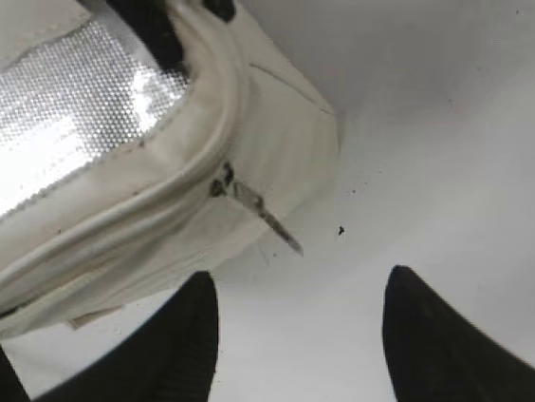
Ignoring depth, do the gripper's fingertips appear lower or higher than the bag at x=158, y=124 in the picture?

lower

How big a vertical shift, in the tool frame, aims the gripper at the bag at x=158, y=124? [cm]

4.5 up

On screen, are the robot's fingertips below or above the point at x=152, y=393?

above

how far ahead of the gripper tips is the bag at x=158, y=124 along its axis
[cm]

1.5

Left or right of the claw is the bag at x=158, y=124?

left

